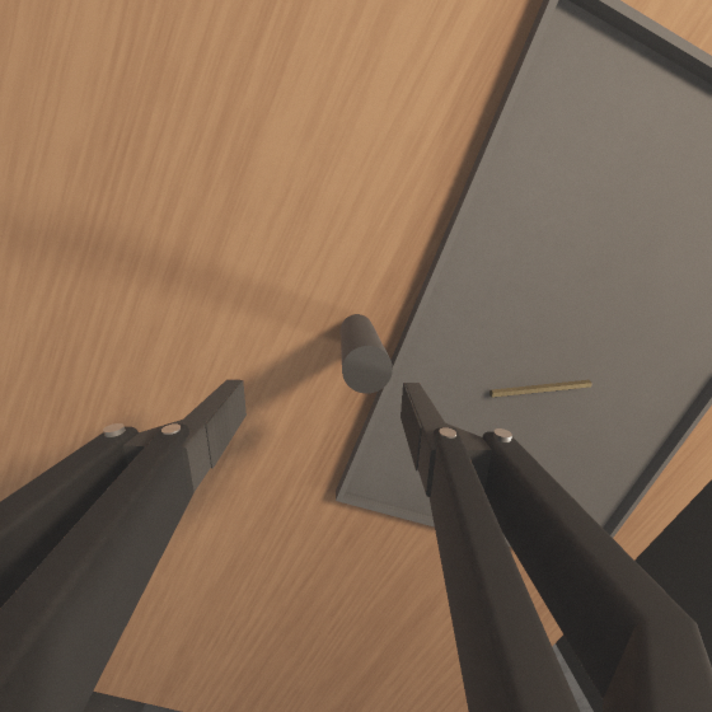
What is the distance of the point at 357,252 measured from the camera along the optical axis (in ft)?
0.59

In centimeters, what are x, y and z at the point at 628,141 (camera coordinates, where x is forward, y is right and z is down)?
(16.9, 14.3, -11.2)

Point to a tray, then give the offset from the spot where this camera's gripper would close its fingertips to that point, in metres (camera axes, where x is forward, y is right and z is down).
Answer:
(568,271), offset (0.058, 0.137, -0.067)

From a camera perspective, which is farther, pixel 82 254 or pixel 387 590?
pixel 387 590

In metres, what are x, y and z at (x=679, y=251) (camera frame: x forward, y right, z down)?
(0.188, 0.188, -0.061)

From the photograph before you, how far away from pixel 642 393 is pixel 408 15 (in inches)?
10.08

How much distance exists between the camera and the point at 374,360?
0.413 feet

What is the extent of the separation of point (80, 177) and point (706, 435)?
1.387ft

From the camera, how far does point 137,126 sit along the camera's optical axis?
0.16 meters

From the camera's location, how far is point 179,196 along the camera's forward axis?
0.550ft

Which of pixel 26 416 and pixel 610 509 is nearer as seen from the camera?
pixel 26 416

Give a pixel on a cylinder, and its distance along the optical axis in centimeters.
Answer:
(364, 356), 12.5 centimeters

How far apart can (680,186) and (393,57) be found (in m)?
0.17

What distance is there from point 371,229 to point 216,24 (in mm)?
114

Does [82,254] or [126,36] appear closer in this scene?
[126,36]

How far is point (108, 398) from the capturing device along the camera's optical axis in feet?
0.65

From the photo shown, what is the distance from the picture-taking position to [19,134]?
0.16 m

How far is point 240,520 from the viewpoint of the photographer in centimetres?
23.1

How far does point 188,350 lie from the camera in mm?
192
